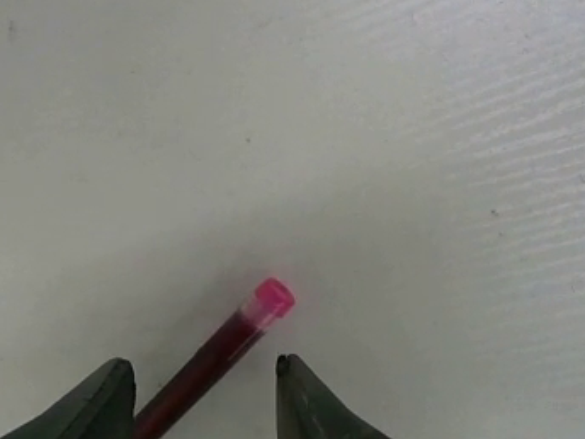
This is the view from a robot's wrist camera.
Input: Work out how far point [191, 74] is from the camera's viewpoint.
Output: 164 millimeters
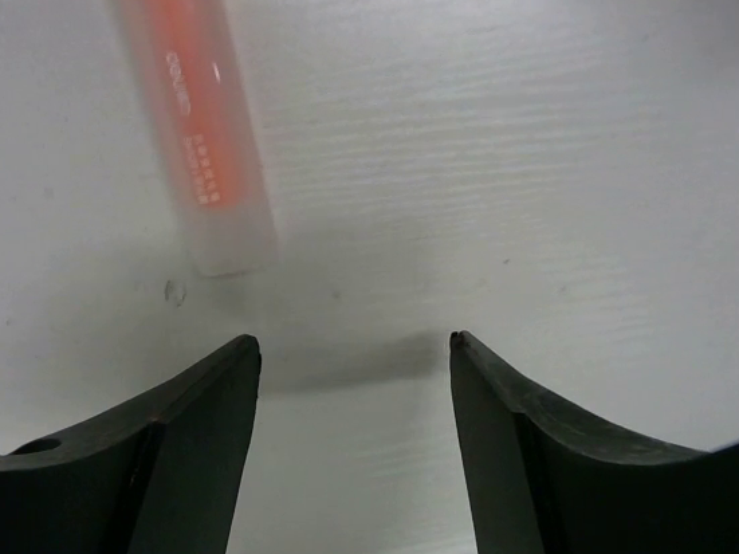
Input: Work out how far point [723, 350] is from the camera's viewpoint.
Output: 179 millimeters
